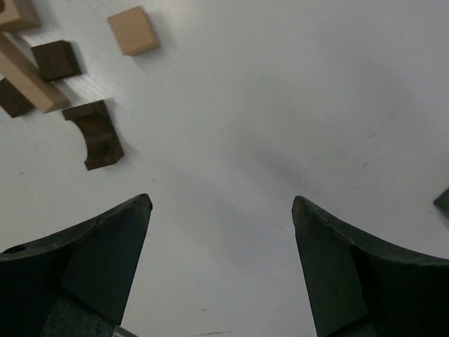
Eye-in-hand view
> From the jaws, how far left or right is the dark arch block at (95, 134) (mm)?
left by 126
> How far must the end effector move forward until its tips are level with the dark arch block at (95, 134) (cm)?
11.2
